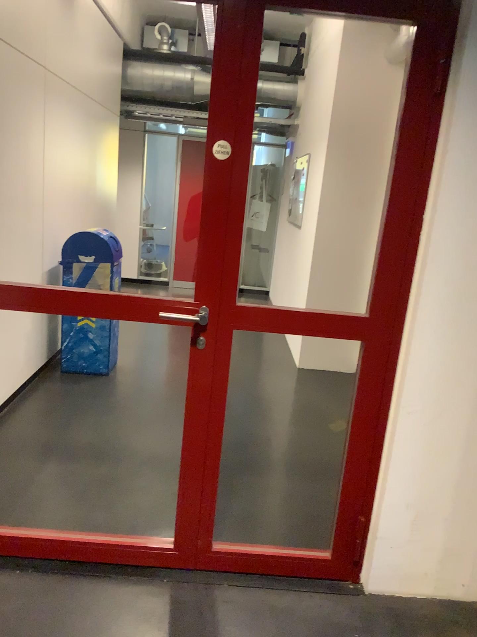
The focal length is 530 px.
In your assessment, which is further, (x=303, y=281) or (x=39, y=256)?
(x=303, y=281)

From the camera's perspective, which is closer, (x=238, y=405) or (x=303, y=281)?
(x=238, y=405)

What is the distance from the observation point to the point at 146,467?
285 centimetres

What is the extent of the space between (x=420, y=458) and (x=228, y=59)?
1.55 m

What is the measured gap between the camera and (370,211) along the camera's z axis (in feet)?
14.9

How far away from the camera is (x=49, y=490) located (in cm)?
256

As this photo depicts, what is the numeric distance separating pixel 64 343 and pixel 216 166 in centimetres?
283

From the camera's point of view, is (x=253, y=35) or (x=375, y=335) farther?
(x=375, y=335)

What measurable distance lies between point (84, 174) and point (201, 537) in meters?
3.52

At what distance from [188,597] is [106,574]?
0.33 metres

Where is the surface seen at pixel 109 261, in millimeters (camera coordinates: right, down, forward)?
(-983, -417, 4000)

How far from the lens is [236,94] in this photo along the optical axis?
170 centimetres

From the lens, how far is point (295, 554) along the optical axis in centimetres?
213

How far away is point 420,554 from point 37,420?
230 centimetres

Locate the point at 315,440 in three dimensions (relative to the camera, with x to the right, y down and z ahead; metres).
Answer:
(0.48, 0.79, 3.37)

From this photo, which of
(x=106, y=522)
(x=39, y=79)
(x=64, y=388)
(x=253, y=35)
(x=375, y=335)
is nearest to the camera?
(x=253, y=35)

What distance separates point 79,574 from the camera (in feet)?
6.66

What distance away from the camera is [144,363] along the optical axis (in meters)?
4.38

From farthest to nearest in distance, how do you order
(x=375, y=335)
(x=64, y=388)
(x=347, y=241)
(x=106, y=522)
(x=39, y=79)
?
(x=347, y=241), (x=64, y=388), (x=39, y=79), (x=106, y=522), (x=375, y=335)

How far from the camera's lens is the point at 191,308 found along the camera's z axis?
1.90 metres

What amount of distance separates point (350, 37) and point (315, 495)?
3.56 metres

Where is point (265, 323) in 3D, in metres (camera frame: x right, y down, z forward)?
(0.09, 0.02, 1.90)

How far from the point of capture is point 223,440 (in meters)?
3.26
